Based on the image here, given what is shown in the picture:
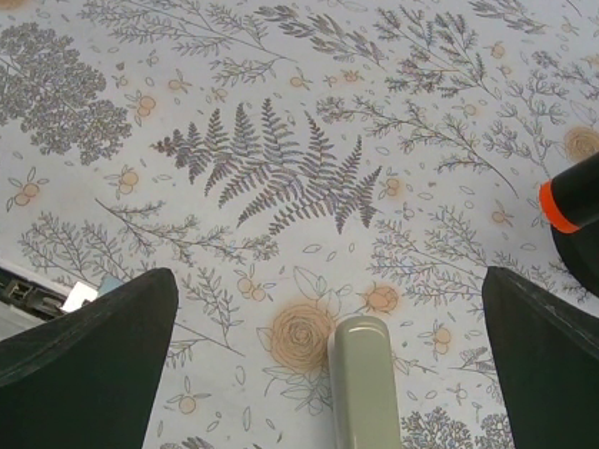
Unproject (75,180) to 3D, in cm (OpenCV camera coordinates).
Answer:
(-14.5, -2.8, 37.1)

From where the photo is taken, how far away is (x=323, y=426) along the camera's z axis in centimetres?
32.7

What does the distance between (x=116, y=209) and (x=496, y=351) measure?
0.285 m

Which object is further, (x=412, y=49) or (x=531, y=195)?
(x=412, y=49)

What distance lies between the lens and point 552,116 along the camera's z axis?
0.427 meters

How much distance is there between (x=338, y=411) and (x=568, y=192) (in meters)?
0.170

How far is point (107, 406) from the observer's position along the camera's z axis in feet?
0.355

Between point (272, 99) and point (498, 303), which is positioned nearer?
point (498, 303)

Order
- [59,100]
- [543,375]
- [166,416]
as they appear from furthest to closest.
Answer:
[59,100] → [166,416] → [543,375]

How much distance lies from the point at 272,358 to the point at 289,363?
11mm

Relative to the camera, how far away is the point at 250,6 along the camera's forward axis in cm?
44.0

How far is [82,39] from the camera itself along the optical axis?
413mm

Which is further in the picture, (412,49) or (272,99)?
(412,49)

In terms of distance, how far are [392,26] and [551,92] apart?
0.139 meters

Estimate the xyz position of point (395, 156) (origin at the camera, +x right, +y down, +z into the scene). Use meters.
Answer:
(0.069, -0.049, 0.400)

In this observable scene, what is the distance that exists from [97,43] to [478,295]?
323 millimetres

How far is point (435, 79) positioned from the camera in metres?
0.430

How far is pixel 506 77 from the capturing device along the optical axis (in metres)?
0.437

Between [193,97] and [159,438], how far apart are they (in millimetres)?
225

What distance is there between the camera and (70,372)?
0.093 metres

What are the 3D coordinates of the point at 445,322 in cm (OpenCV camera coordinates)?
(9.4, 6.3, 35.7)

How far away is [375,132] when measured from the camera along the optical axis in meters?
0.406

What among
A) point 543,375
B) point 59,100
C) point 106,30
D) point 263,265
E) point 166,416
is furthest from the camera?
point 106,30
